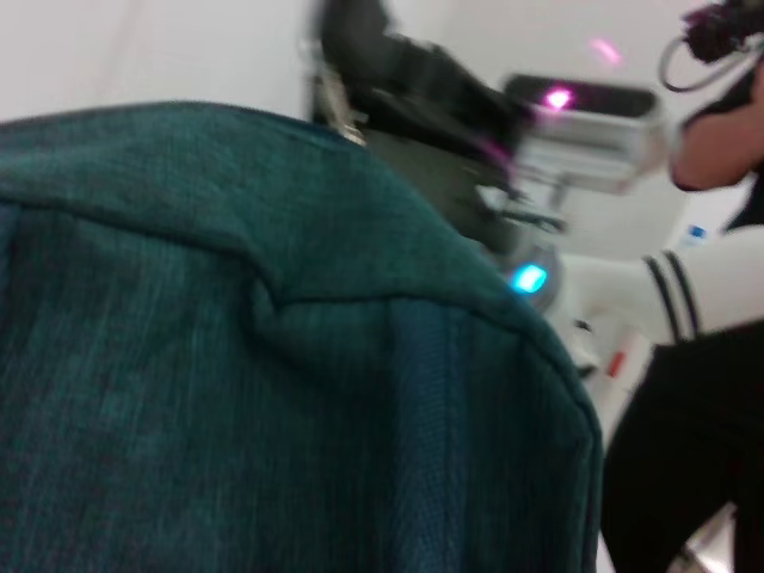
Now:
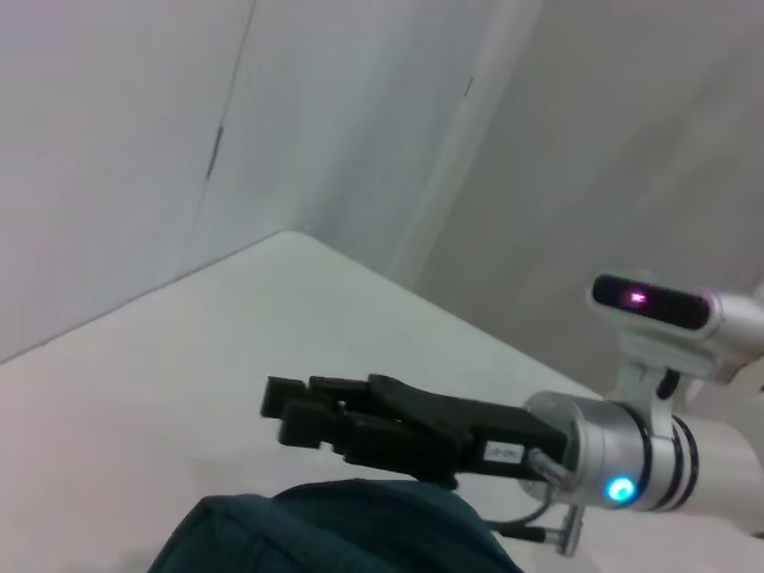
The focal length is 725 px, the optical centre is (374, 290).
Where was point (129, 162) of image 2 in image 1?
out of view
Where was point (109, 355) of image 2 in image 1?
out of view
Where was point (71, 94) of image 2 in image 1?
out of view
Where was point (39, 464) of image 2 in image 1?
out of view
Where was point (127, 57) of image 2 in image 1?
out of view
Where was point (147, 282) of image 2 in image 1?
out of view
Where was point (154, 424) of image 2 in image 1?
out of view
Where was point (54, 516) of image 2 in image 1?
out of view
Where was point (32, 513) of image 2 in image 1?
out of view
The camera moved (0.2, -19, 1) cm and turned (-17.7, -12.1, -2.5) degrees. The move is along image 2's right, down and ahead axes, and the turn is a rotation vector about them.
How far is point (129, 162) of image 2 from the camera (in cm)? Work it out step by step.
In image 1: out of view, so can't triangulate
Estimated depth ≈ 50.8 cm
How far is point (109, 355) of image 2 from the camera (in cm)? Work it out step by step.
In image 1: out of view, so can't triangulate
Estimated depth ≈ 55.3 cm
